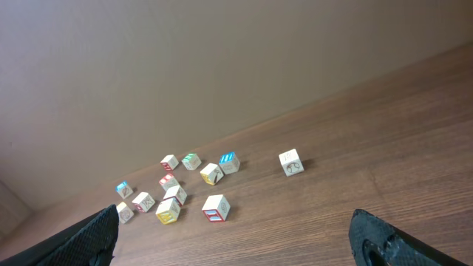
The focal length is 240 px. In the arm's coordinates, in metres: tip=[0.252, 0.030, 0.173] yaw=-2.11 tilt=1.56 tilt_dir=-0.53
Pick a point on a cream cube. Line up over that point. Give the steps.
Cream cube: at (291, 162)
Where the gripper would land: below the picture
Gap right in the picture ≈ 0.021 m
Gap up in the picture ≈ 0.256 m
Picture right, in the arm's axes = (cos(yaw), sin(yaw)) = (cos(-2.11), sin(-2.11)) = (-0.513, -0.858)
Picture up, in the arm's axes = (-sin(yaw), cos(yaw)) = (0.858, -0.513)
Move = gap right · picture right + gap up · picture up = 0.021 · (-0.513, -0.858) + 0.256 · (0.858, -0.513) = (0.209, -0.149) m
Target = tip + move = (0.252, 0.030) + (0.209, -0.149) = (0.461, -0.119) m
Length of the move = √(0.209² + (-0.149)²) = 0.257 m
Lined up before moving (within 0.02 m)? 0.257 ≥ 0.02, so no
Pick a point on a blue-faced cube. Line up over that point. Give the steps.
Blue-faced cube: at (229, 162)
Where the gripper would land: below the picture
Gap right in the picture ≈ -0.092 m
Gap up in the picture ≈ 0.331 m
Picture right, in the arm's axes = (cos(yaw), sin(yaw)) = (cos(-2.11), sin(-2.11)) = (-0.513, -0.858)
Picture up, in the arm's axes = (-sin(yaw), cos(yaw)) = (0.858, -0.513)
Move = gap right · picture right + gap up · picture up = -0.092 · (-0.513, -0.858) + 0.331 · (0.858, -0.513) = (0.331, -0.091) m
Target = tip + move = (0.252, 0.030) + (0.331, -0.091) = (0.583, -0.061) m
Length of the move = √(0.331² + (-0.091)²) = 0.343 m
Lined up before moving (within 0.02 m)? 0.343 ≥ 0.02, so no
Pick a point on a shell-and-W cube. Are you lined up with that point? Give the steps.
Shell-and-W cube: at (212, 174)
Where the gripper would land: below the picture
Gap right in the picture ≈ -0.131 m
Gap up in the picture ≈ 0.320 m
Picture right, in the arm's axes = (cos(yaw), sin(yaw)) = (cos(-2.11), sin(-2.11)) = (-0.513, -0.858)
Picture up, in the arm's axes = (-sin(yaw), cos(yaw)) = (0.858, -0.513)
Move = gap right · picture right + gap up · picture up = -0.131 · (-0.513, -0.858) + 0.320 · (0.858, -0.513) = (0.342, -0.052) m
Target = tip + move = (0.252, 0.030) + (0.342, -0.052) = (0.594, -0.022) m
Length of the move = √(0.342² + (-0.052)²) = 0.346 m
Lined up (within 0.02 m)? 0.346 ≥ 0.02, so no
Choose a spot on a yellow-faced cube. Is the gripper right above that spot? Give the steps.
Yellow-faced cube: at (168, 210)
Where the gripper would land: below the picture
Gap right in the picture ≈ -0.209 m
Gap up in the picture ≈ 0.250 m
Picture right, in the arm's axes = (cos(yaw), sin(yaw)) = (cos(-2.11), sin(-2.11)) = (-0.513, -0.858)
Picture up, in the arm's axes = (-sin(yaw), cos(yaw)) = (0.858, -0.513)
Move = gap right · picture right + gap up · picture up = -0.209 · (-0.513, -0.858) + 0.250 · (0.858, -0.513) = (0.322, 0.051) m
Target = tip + move = (0.252, 0.030) + (0.322, 0.051) = (0.574, 0.081) m
Length of the move = √(0.322² + 0.051²) = 0.326 m
Lined up (within 0.02 m)? 0.326 ≥ 0.02, so no
